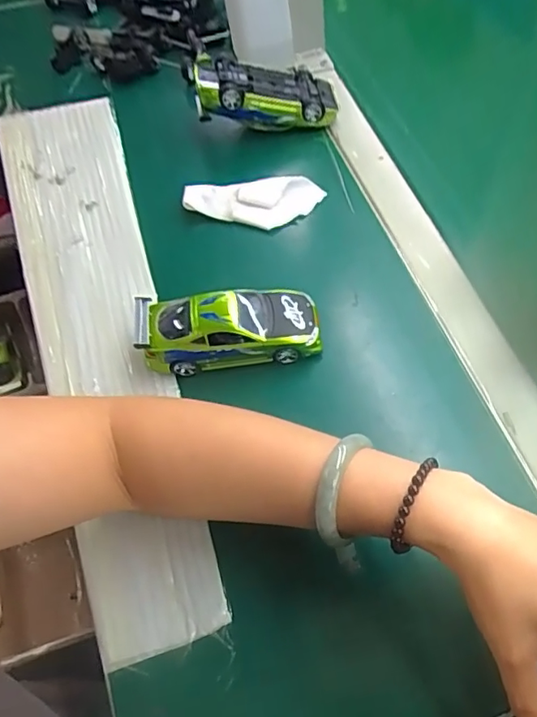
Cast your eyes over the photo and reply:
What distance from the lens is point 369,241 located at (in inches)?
18.56

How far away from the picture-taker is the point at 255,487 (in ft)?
0.930

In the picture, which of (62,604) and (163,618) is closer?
(163,618)

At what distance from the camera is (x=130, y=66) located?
2.148ft

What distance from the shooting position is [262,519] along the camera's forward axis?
301 millimetres

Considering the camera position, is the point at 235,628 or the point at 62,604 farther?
the point at 62,604

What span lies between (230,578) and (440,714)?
15.1 cm

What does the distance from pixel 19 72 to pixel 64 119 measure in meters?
0.102

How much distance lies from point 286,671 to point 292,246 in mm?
347

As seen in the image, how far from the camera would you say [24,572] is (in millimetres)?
576

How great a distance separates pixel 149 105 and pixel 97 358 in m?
0.301

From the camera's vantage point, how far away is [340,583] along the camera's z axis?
30.4 centimetres

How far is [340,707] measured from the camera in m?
0.262

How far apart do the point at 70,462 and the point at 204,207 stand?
0.294 meters

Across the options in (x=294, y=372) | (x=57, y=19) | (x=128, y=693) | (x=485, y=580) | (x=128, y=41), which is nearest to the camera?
(x=485, y=580)

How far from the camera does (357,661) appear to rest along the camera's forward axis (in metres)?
0.276

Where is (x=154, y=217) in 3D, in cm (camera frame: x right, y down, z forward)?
(-9.0, -11.2, 52.8)

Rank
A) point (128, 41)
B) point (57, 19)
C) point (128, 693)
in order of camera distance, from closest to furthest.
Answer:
point (128, 693)
point (128, 41)
point (57, 19)

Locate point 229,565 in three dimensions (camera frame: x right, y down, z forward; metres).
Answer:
(-0.022, 0.135, 0.316)

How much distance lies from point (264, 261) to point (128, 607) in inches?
11.88

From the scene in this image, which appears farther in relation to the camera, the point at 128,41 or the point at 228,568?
the point at 128,41

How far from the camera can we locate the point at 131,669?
29.6 cm

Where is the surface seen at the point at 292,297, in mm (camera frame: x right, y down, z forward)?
(25, -38, 411)
